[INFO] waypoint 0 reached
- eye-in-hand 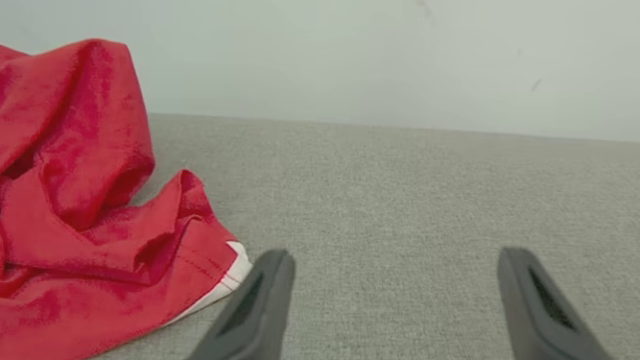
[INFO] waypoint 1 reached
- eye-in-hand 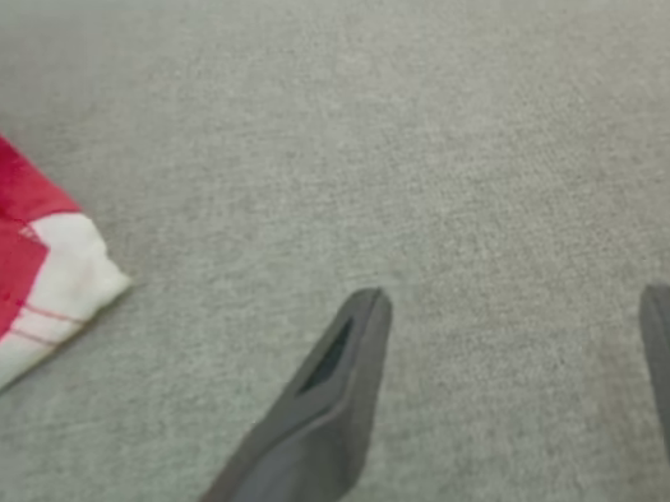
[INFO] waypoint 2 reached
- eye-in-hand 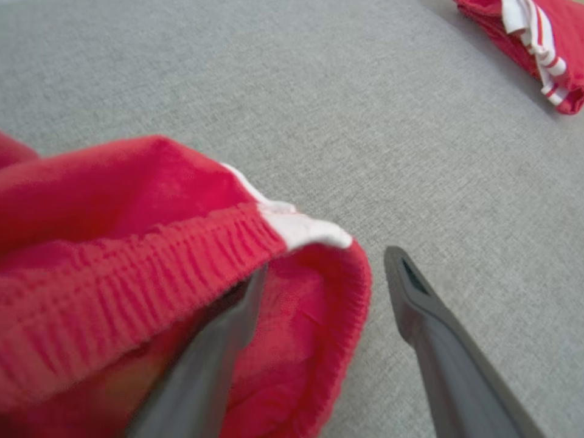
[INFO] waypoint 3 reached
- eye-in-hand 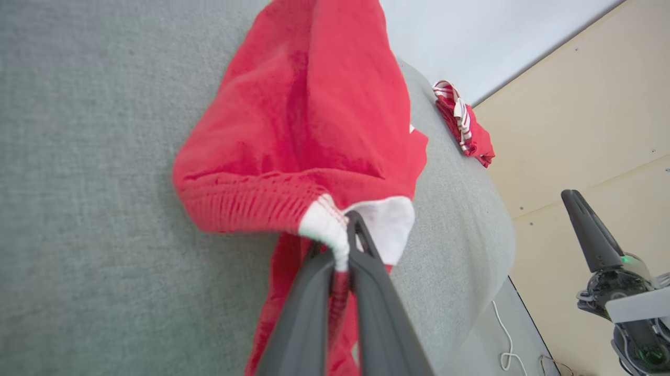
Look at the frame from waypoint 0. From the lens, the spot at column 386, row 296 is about 251 millimeters away.
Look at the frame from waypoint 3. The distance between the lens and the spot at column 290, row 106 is 145 millimeters.
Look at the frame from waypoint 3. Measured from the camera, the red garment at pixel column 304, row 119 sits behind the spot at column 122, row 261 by 51 millimeters.
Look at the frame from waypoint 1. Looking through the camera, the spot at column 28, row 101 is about 210 millimeters away.
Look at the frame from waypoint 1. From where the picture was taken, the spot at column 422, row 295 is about 129 millimeters away.
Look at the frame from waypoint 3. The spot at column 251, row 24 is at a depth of 212 millimeters.
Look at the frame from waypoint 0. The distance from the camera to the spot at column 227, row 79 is 631 millimeters.
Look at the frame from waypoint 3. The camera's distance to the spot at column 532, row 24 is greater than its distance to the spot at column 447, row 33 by 151 millimeters.
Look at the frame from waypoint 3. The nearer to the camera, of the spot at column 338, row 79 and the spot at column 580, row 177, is the spot at column 338, row 79.
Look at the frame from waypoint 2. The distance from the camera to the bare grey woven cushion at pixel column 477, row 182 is 159 millimeters.
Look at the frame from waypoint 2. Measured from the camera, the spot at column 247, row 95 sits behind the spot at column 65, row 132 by 28 millimeters.
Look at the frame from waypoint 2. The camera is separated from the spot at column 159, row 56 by 163 millimeters.
